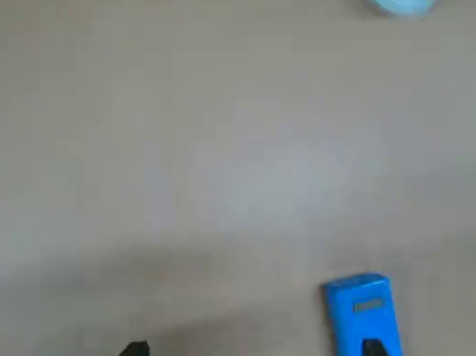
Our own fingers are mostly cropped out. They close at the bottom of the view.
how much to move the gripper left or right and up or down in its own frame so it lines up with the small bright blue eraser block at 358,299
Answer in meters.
right 0.078 / down 0.037
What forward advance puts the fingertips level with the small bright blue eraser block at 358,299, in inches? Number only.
6.1
